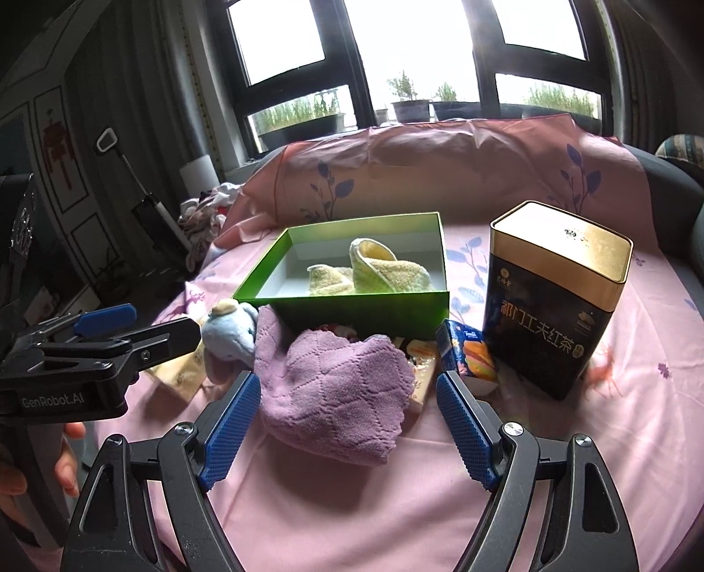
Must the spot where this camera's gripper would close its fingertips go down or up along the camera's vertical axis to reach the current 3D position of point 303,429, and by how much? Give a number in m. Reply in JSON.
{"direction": "down", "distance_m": 0.062}

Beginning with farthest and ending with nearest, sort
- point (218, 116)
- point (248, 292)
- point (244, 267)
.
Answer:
point (218, 116)
point (244, 267)
point (248, 292)

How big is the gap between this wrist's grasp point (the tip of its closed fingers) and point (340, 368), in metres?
0.087

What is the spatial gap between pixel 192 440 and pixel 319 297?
0.231 metres

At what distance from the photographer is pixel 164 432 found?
0.256 metres

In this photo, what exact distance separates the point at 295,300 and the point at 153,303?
165.3 centimetres

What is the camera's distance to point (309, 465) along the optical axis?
21.2cm

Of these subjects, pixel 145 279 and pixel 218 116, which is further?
pixel 145 279

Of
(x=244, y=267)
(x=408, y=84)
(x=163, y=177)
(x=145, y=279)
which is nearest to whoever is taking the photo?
(x=244, y=267)

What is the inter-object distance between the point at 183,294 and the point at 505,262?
0.586 m

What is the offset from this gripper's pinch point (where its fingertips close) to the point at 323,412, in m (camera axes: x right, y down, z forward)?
(-0.020, 0.047, 0.062)

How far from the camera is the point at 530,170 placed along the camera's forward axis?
0.429 metres

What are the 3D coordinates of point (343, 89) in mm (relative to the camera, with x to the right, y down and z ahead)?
(-26, -993, 991)

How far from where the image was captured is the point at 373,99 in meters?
1.021

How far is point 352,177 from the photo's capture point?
0.580 meters

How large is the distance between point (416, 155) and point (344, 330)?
44.2 centimetres

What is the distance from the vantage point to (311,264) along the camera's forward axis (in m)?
0.492

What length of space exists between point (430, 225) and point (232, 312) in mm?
318

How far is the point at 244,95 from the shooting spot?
1.033 meters

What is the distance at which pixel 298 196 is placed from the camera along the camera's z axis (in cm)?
65.7

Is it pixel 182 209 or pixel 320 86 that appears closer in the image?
pixel 182 209

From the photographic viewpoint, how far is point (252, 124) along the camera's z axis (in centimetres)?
118.5

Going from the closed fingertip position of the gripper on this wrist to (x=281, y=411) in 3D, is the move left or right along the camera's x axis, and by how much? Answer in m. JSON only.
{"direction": "left", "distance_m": 0.057}

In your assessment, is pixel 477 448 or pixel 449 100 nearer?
pixel 477 448

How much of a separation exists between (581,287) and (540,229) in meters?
0.062

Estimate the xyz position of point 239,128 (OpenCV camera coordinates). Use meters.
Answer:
(-0.594, -0.937, 1.162)

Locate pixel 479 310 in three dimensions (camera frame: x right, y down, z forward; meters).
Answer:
(0.165, 0.012, 0.317)
